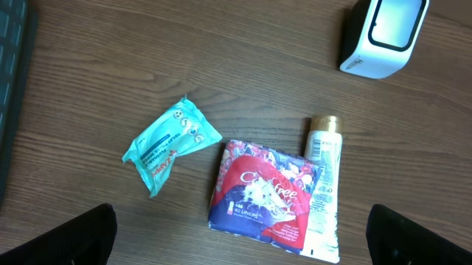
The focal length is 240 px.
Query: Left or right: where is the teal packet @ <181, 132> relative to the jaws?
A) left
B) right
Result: A
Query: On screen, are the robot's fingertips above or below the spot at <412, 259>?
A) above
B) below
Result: A
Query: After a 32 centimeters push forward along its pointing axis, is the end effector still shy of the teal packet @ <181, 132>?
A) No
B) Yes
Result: A
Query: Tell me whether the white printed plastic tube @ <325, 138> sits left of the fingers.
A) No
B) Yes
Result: A
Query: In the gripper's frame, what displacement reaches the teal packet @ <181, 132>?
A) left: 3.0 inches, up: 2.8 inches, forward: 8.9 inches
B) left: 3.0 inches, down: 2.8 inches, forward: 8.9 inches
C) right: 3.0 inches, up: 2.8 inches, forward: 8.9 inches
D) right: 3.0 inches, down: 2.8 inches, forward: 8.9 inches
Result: B
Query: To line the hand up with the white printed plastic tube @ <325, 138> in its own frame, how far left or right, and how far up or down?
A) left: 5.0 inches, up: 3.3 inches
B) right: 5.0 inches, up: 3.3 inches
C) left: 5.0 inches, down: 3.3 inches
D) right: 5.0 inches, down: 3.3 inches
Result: D
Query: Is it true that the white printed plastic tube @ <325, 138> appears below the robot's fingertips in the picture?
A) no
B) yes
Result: A
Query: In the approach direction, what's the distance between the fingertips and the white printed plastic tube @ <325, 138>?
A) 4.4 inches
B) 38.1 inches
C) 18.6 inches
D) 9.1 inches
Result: D
